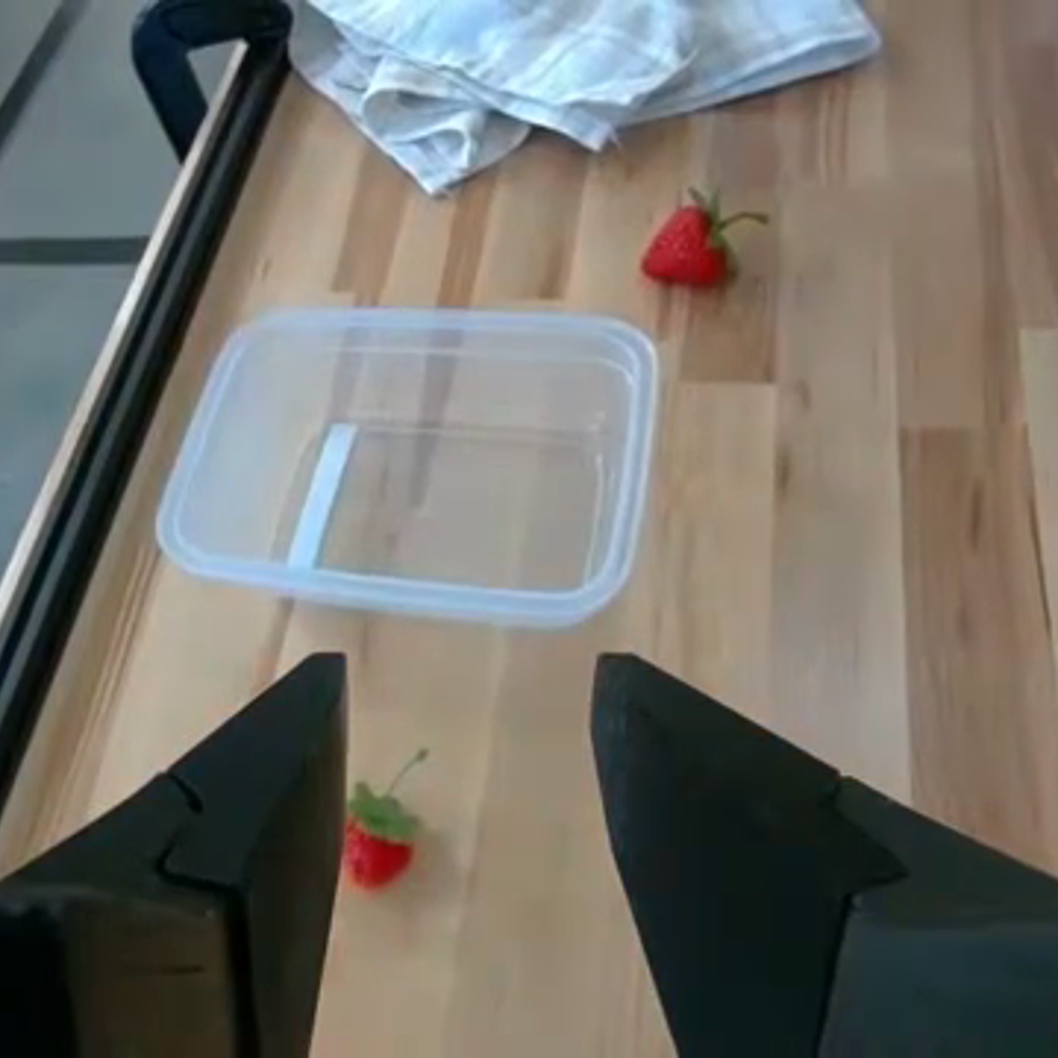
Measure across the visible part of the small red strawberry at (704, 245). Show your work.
Actual span ~ 3.6 cm
Edge pixels: (665, 222), (736, 264)
Apparent span = sqrt((736 - 665)**2 + (264 - 222)**2) = 82 px
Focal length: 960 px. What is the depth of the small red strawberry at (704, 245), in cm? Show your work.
Depth = focal length * actual span / apparent span = 960 * 3.6 / 82 = 42.1 cm
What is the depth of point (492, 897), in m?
0.310
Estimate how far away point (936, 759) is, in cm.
29.9
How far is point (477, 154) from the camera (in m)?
0.477
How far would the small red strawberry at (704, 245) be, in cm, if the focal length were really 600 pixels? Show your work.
Depth = focal length * actual span / apparent span = 600 * 3.6 / 82 = 26.3 cm
